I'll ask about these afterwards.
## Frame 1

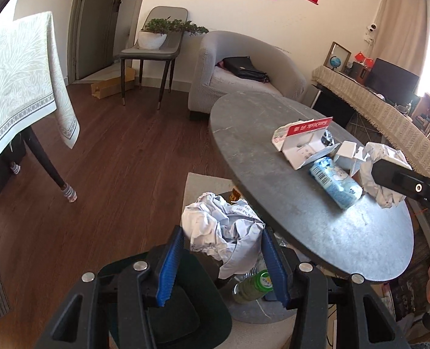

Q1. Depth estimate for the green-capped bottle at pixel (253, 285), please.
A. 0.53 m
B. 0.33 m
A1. B.

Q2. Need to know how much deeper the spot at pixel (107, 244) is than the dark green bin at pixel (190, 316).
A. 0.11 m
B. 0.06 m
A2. A.

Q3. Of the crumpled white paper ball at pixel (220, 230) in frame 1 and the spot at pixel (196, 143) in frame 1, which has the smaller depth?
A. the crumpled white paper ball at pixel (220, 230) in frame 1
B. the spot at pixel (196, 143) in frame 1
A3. A.

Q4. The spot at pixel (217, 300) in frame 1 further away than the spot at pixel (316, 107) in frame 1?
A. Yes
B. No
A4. B.

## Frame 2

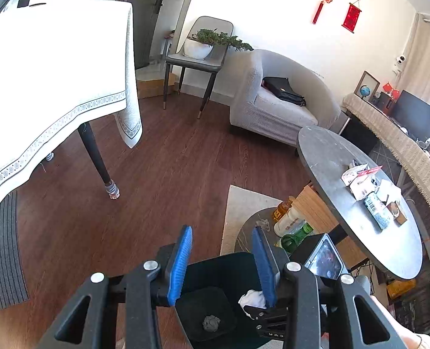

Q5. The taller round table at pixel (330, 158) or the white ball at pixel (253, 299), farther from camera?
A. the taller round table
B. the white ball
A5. A.

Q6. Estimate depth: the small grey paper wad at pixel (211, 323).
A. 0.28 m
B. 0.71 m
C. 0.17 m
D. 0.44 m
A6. D.

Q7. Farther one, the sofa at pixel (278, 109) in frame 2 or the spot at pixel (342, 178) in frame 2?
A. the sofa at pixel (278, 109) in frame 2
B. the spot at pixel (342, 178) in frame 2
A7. A.

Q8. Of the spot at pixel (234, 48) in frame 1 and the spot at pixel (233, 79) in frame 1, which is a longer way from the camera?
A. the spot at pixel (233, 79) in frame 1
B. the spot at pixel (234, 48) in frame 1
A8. B.

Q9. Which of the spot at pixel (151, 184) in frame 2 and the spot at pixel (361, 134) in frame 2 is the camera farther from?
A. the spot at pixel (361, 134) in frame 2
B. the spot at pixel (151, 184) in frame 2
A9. A.

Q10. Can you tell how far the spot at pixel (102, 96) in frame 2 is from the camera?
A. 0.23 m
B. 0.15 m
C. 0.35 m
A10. C.

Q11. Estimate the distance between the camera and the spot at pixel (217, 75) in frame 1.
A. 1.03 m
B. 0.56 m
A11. A.

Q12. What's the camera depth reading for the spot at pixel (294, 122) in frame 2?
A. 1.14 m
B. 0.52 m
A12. A.

